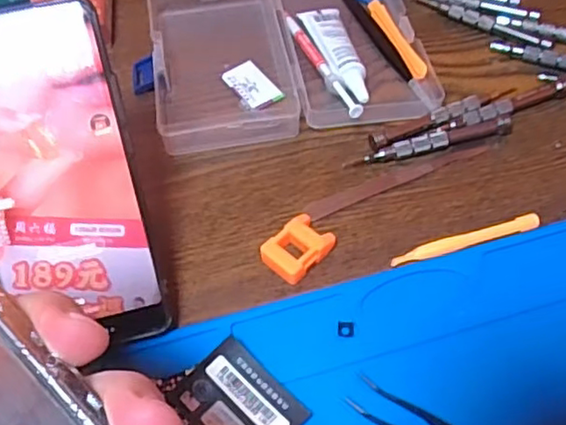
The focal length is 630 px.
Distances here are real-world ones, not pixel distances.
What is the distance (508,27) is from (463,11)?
1.30 inches

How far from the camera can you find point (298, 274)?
322 millimetres

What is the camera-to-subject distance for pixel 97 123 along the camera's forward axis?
11.75 inches

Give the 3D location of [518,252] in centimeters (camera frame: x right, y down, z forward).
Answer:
(12.3, 2.1, 32.9)

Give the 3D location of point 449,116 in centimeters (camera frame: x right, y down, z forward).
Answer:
(10.1, -5.8, 38.4)

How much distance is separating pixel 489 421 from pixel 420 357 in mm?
41

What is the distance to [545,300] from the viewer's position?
31.2 cm

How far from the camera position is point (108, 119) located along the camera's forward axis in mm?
299

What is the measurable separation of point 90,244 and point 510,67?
290mm

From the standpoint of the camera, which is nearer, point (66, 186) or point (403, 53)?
point (66, 186)

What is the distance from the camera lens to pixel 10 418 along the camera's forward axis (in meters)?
0.16

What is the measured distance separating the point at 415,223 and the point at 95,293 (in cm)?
17.3

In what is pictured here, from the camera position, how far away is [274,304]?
1.051 ft

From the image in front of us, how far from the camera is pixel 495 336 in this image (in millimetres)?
304

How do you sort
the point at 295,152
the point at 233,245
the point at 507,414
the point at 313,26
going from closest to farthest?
the point at 507,414 → the point at 233,245 → the point at 295,152 → the point at 313,26

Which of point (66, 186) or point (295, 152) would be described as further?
point (295, 152)

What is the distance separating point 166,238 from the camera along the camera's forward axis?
0.35 metres

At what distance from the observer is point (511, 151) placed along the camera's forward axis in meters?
0.38

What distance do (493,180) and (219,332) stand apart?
179mm

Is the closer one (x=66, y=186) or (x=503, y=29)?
(x=66, y=186)

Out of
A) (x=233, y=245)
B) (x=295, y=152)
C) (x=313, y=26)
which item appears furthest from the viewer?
(x=313, y=26)

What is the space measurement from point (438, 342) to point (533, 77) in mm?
201

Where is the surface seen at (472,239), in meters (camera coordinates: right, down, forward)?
(0.101, 0.014, 0.334)
